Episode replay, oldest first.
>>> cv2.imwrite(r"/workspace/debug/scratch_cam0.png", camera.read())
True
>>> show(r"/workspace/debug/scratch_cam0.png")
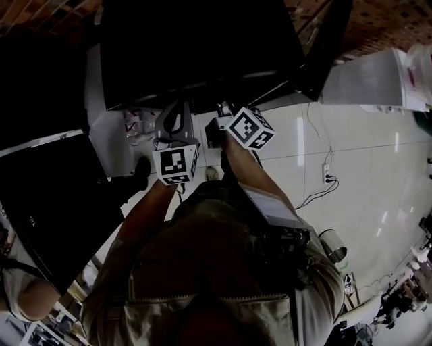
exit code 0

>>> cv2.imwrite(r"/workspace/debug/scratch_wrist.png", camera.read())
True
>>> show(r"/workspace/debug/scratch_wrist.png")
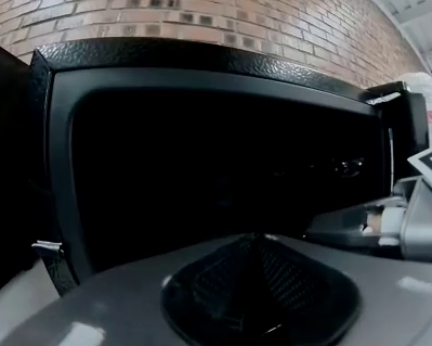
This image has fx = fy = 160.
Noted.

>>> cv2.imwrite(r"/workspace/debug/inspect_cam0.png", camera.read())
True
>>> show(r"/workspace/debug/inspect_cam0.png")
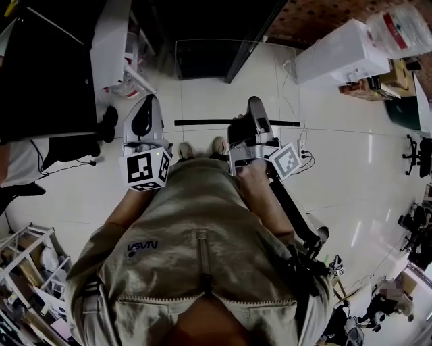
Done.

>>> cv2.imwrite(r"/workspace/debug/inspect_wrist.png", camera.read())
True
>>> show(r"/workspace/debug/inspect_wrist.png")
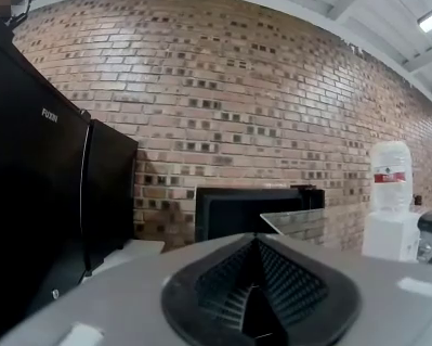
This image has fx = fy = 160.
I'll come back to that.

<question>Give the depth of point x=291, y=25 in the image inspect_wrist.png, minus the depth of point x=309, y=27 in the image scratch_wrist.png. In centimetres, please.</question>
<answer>40.2 cm.</answer>
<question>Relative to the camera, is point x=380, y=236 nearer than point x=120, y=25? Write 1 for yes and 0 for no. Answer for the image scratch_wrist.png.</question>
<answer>1</answer>
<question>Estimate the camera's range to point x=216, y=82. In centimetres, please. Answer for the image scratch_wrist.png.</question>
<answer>8.2 cm.</answer>
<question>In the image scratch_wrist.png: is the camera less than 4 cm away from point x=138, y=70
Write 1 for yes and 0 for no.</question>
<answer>0</answer>
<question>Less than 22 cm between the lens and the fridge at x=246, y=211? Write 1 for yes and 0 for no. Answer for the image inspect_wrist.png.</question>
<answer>0</answer>
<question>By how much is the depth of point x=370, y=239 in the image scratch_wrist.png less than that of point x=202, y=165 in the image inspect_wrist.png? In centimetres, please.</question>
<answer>71.8 cm.</answer>
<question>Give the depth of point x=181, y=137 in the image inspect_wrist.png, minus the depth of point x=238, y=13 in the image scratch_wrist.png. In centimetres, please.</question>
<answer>38.5 cm.</answer>
